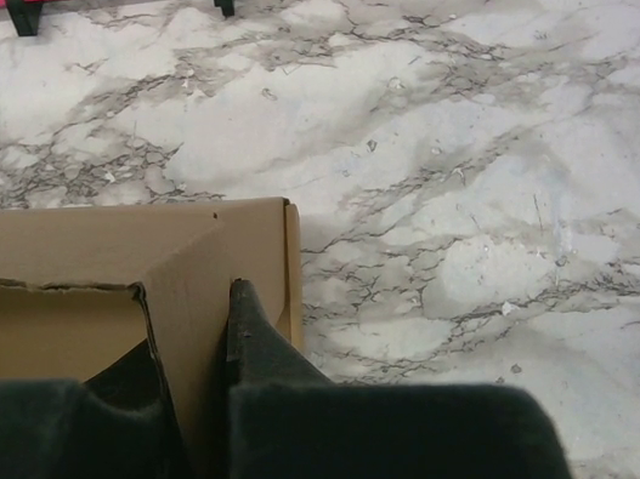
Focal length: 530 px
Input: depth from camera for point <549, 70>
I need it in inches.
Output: 14 inches
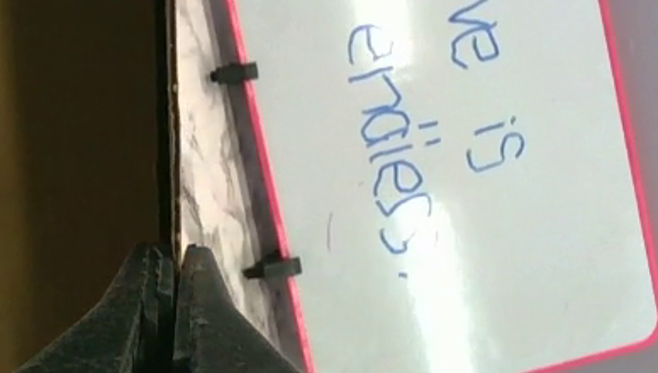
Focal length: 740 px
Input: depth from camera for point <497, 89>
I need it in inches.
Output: 24 inches
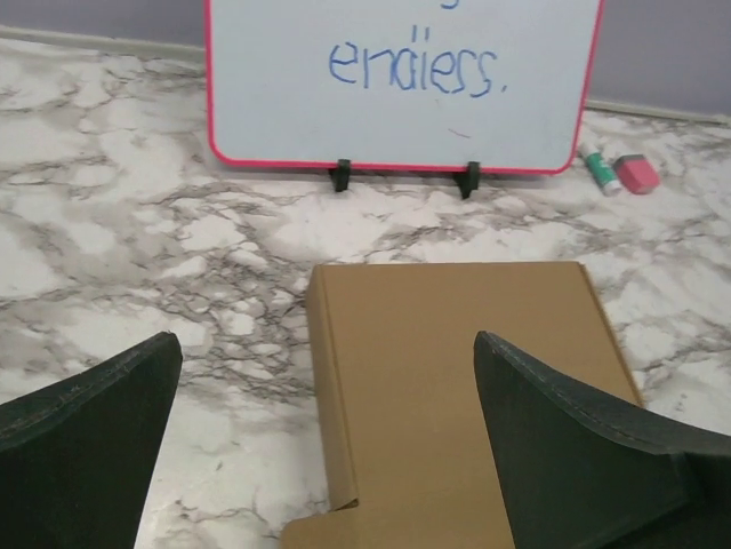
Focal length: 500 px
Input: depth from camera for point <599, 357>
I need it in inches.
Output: 17 inches
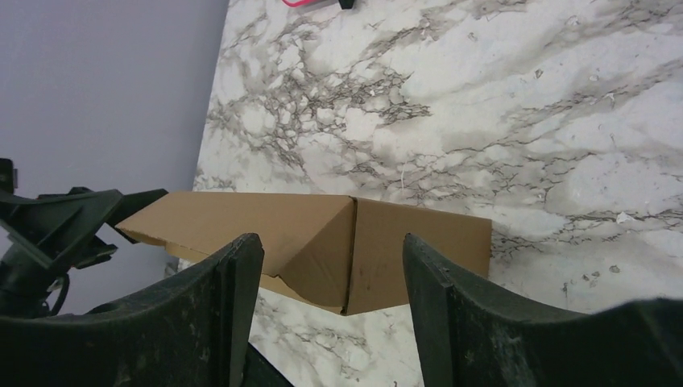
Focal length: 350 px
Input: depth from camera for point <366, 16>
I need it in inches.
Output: 17 inches
